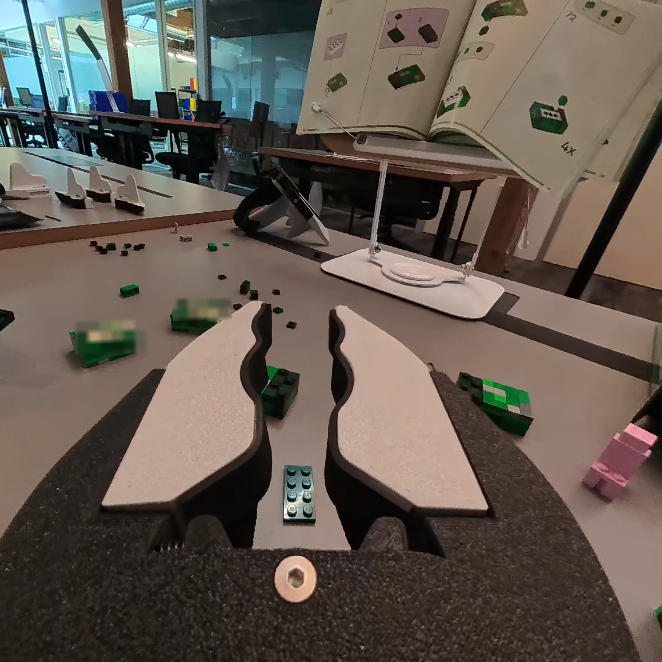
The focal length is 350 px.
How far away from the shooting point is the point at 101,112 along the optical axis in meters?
2.992

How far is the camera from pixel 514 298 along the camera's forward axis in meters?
0.504

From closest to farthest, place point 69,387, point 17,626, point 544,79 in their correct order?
1. point 17,626
2. point 69,387
3. point 544,79

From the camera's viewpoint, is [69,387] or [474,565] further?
[69,387]

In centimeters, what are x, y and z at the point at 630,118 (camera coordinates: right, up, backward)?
(27.9, 20.0, -36.5)

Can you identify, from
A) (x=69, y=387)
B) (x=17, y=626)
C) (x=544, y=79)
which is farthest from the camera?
(x=544, y=79)

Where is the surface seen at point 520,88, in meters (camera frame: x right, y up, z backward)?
(0.177, 0.232, -0.360)

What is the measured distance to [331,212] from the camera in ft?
14.008

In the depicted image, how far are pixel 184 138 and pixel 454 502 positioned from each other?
4536 mm

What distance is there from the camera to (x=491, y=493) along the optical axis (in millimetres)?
67

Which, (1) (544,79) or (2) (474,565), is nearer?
(2) (474,565)

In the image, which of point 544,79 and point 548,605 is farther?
point 544,79

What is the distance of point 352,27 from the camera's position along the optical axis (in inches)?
16.99

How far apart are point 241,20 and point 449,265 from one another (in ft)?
18.795

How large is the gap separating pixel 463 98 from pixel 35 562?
17.37 inches

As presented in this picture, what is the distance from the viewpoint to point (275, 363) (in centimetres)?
29.0

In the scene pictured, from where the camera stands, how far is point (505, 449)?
77mm

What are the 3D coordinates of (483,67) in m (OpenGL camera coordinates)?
(0.144, 0.254, -0.360)

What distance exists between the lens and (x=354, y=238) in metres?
0.686

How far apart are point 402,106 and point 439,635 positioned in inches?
18.33

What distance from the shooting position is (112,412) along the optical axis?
0.076m

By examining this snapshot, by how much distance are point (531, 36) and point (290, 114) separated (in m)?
5.039

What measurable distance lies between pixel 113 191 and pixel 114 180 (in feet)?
0.631
